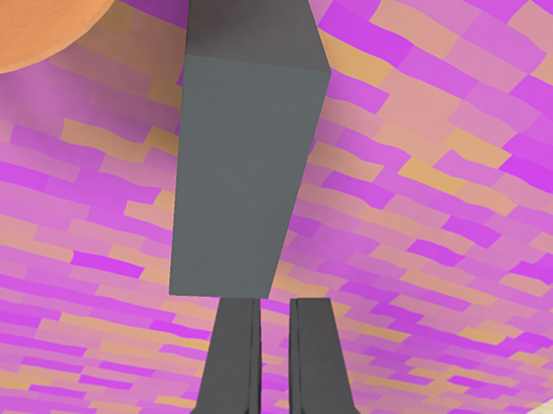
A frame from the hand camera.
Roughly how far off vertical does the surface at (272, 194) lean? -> 90°
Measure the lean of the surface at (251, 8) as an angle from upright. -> 0°
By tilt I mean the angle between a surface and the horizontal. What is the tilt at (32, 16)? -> 87°
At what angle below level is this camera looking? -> 46°
